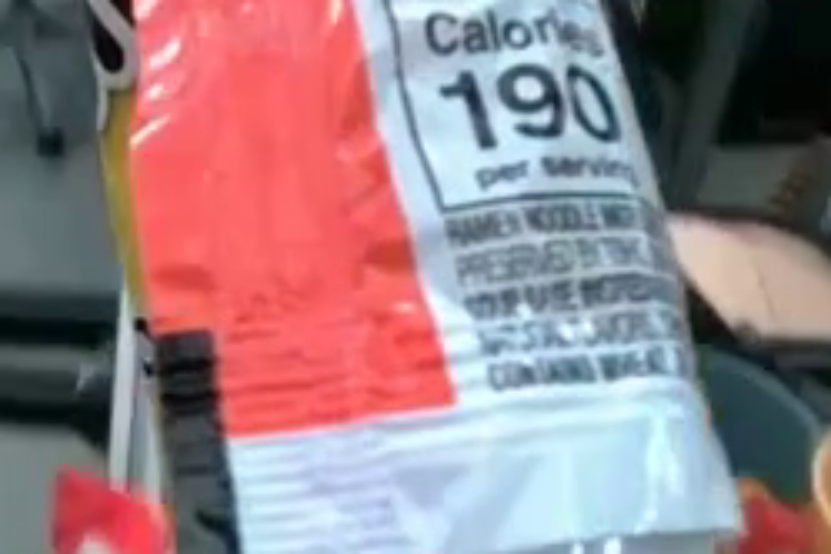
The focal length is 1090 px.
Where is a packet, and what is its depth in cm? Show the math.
Location: (458, 495)
Edges: (161, 431), (689, 375)
Apparent size = sqrt((689 - 161)^2 + (431 - 375)^2) = 531 px
Physical size: about 3.3 cm
Distance from the camera = focal length * physical size / apparent size = 1090 * 3.3 / 531 = 6.8 cm
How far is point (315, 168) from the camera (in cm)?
7.0
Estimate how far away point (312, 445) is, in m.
0.066
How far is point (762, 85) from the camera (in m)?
1.991
